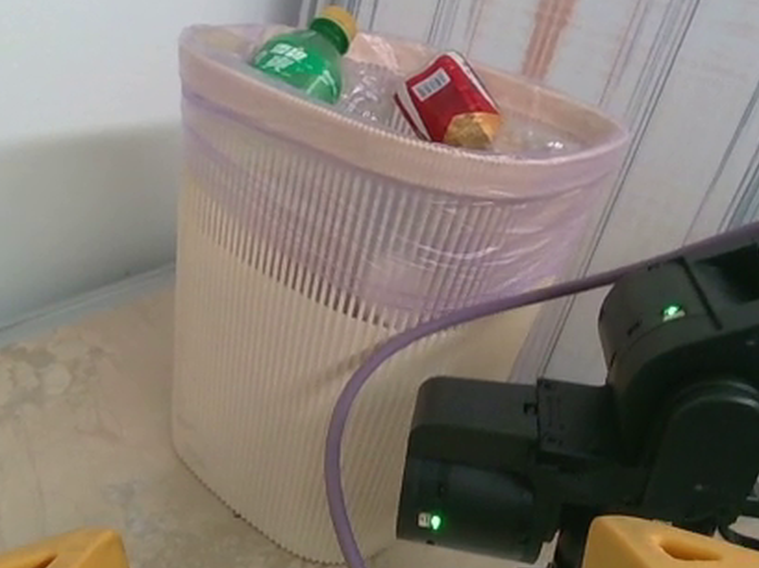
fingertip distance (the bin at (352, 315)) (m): 0.29
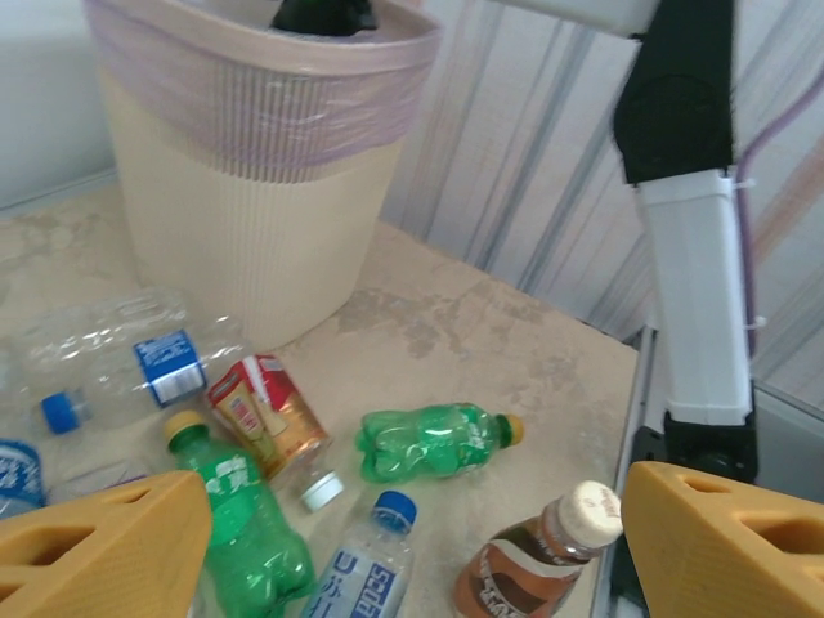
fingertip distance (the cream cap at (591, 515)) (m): 0.21
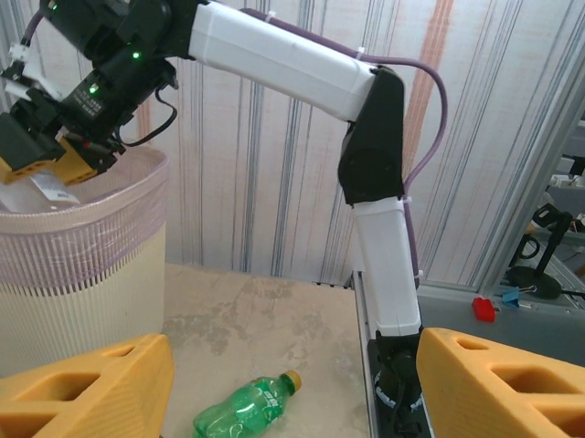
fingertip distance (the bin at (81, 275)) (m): 0.36
